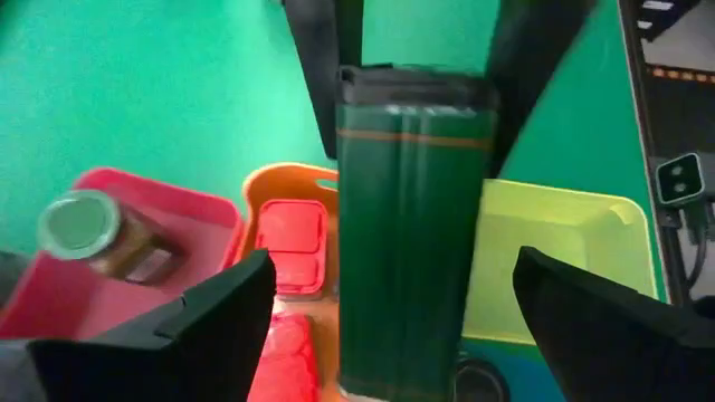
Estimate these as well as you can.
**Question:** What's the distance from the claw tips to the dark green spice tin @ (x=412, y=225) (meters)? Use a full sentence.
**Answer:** The Euclidean distance from the gripper fingertips to the dark green spice tin @ (x=412, y=225) is 0.043 meters.

